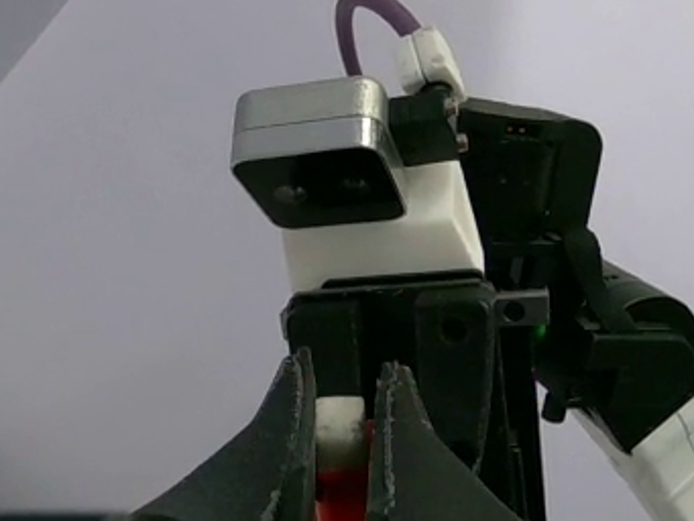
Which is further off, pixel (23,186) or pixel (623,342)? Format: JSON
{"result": "pixel (23,186)"}
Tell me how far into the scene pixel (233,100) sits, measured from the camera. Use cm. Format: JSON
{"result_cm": 82.4}
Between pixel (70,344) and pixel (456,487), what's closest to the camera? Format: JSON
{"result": "pixel (456,487)"}
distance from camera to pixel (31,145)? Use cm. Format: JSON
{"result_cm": 84.7}
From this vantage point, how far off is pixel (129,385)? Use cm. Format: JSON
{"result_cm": 82.5}
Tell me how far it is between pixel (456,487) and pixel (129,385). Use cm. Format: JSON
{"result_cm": 78.1}
